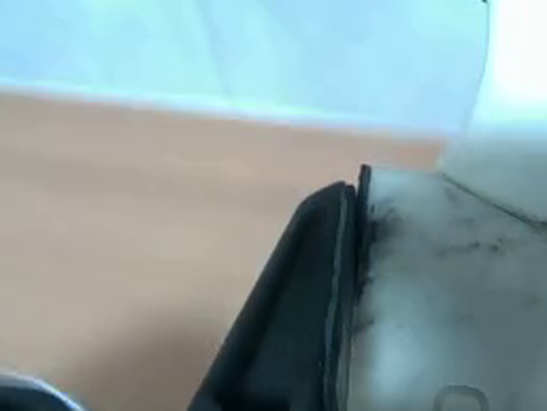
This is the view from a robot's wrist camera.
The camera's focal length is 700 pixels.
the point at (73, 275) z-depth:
649mm.
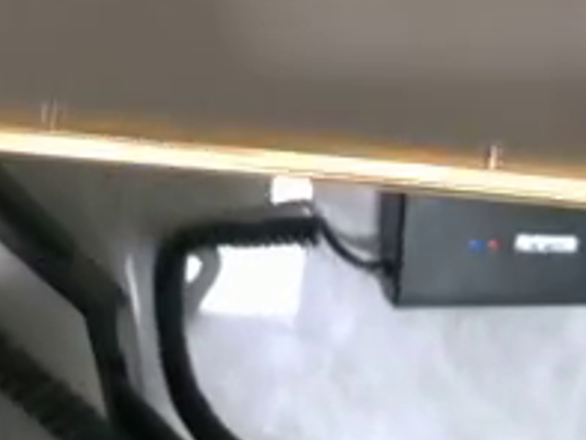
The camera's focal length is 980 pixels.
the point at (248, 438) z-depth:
739mm.
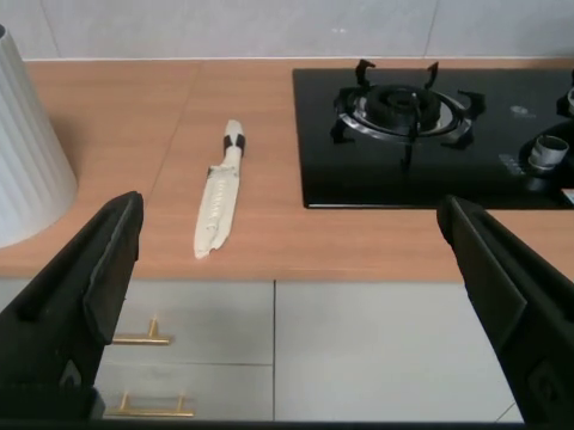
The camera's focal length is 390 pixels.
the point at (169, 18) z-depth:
772mm.
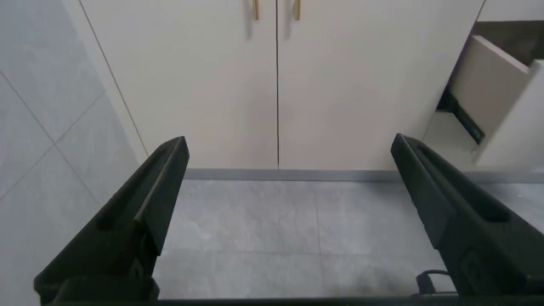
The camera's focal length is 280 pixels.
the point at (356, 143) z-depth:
797mm.
